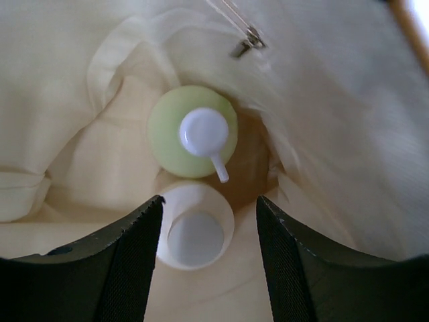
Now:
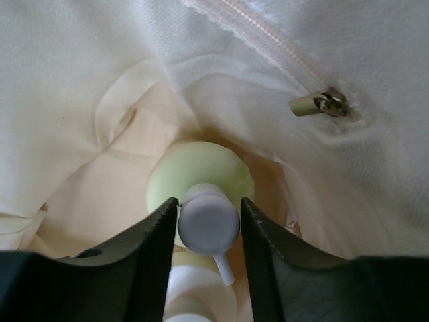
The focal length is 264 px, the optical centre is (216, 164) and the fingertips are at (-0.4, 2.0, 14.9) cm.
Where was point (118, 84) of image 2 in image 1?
[106, 43]
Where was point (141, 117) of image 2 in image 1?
[129, 84]
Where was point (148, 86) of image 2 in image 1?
[133, 46]
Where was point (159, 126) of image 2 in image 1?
[146, 91]
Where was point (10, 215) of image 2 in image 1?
[20, 170]
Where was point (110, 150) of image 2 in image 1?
[104, 117]
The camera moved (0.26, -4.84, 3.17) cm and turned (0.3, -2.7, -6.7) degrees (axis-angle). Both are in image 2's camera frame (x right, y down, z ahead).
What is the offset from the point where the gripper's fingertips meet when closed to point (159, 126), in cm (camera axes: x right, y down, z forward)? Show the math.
Match in image 1: (146, 91)
Lens distortion: small
With the camera's turn undone = (146, 91) rotated by (-0.3, 2.7, 6.7) degrees = (168, 86)
Parallax in y = 86 - 126 = -40 px
Pixels from centre = 86 - 164 = -78 px
Depth = (focal length * move down - pixels from centre * move ahead) / parallax = (264 * (-4.84) - (-78) * 3.17) / (-40) = (-1277.76 - (-247.26)) / (-40) = -1030.5 / (-40) = 25.8 cm
Right of the camera = (x - centre x) * depth / focal length = (159 - 216) * 25.8 / 264 = -5.6 cm
Down from the camera = (y - centre y) * depth / focal length = (126 - 164) * 25.8 / 264 = -3.7 cm
From the fingertips = (right, down, depth) - fingertips = (-5.6, -3.7, 25.8) - (-0.4, 2.0, 14.9) = (-5.2, -5.7, 10.9) cm
Is that point where the fingertips would close? no
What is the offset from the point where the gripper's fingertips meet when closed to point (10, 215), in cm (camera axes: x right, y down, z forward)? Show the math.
Match in image 1: (20, 170)
Lens distortion: small
With the camera's turn undone = (20, 170) rotated by (-0.3, 2.7, 6.7) degrees = (39, 150)
Parallax in y = 150 - 215 = -65 px
Pixels from centre = 150 - 164 = -14 px
Depth = (focal length * move down - pixels from centre * move ahead) / parallax = (264 * (-4.84) - (-14) * 3.17) / (-65) = (-1277.76 - (-44.38)) / (-65) = -1233.38 / (-65) = 19.0 cm
Right of the camera: about -15.1 cm
Down from the camera: about 3.8 cm
From the fingertips = (right, down, depth) - fingertips = (-15.1, 3.8, 19.0) - (-0.4, 2.0, 14.9) = (-14.7, 1.8, 4.1) cm
Is that point where the fingertips would close? no
